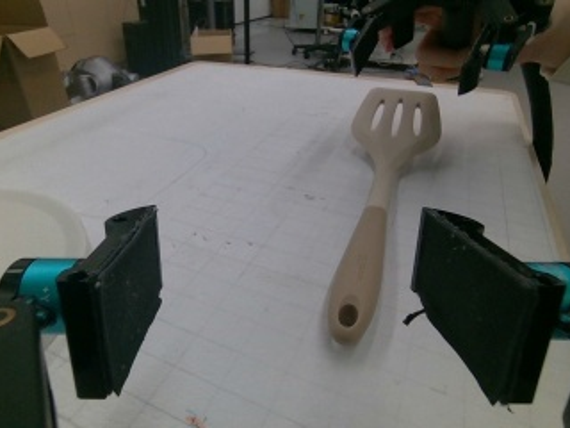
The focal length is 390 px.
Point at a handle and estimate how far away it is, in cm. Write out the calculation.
Position in the image: (355, 286)
Edges: (338, 270), (379, 279)
Size in pixels = √((379 − 338)² + (279 − 270)²) = 42 px
Physical size ≈ 2.2 cm
Distance from the camera = focal length × physical size ÷ size in pixels = 390 × 2.2 ÷ 42 = 20.4 cm
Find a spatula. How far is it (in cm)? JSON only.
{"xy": [392, 141], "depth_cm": 34.0}
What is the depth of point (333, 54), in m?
3.557
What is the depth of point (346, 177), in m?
0.327
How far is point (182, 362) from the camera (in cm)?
17.8
